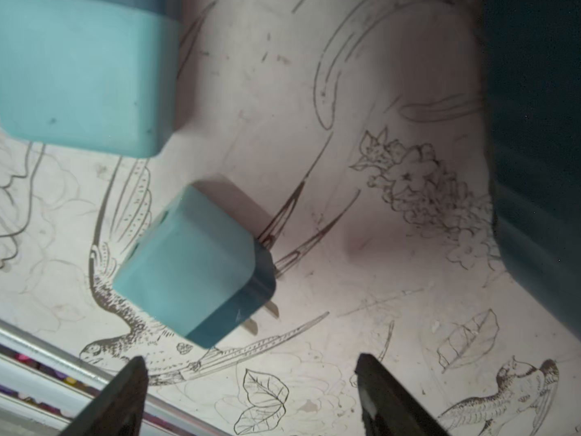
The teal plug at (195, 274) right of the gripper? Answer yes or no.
no

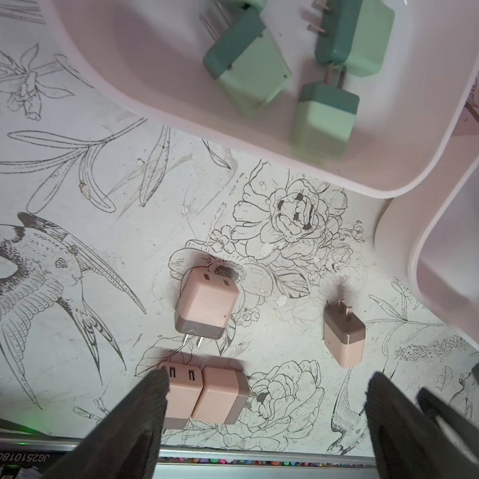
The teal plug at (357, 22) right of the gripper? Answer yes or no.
yes

